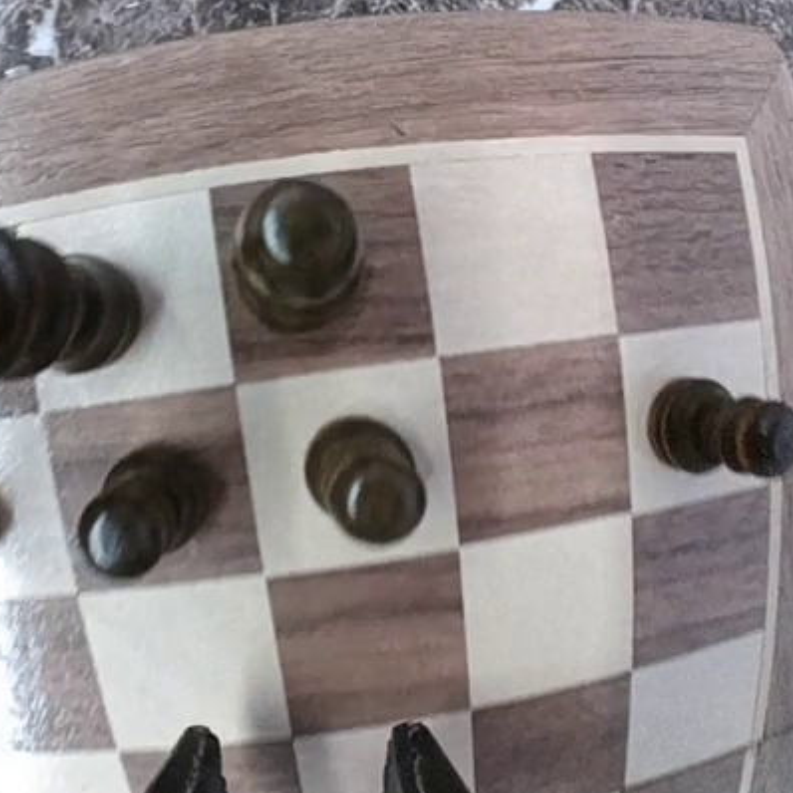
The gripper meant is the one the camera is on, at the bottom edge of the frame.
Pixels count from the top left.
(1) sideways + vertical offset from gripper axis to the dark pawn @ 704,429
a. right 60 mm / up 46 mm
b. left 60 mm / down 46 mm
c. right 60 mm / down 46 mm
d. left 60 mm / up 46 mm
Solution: a.
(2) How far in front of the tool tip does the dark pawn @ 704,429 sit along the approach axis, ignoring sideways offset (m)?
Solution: 0.018 m
